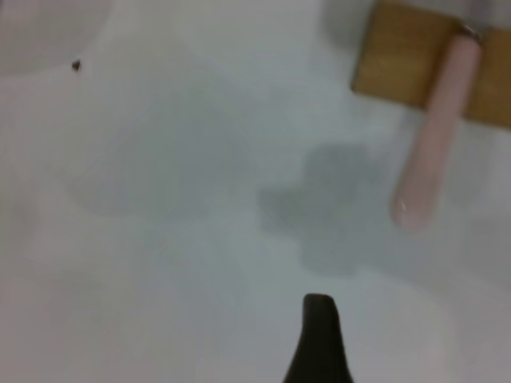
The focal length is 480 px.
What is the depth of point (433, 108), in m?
0.18
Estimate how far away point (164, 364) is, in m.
0.25
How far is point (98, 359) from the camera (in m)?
0.26
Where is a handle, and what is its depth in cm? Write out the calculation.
Location: (413, 203)
Opposite edges: (405, 227), (471, 38)
Span in pixels = √((471 - 405)² + (227 - 38)²) = 200 px
Actual span ≈ 7.3 cm
Distance from the camera = focal length × actual span / span in pixels = 480 × 7.3 / 200 = 17.5 cm
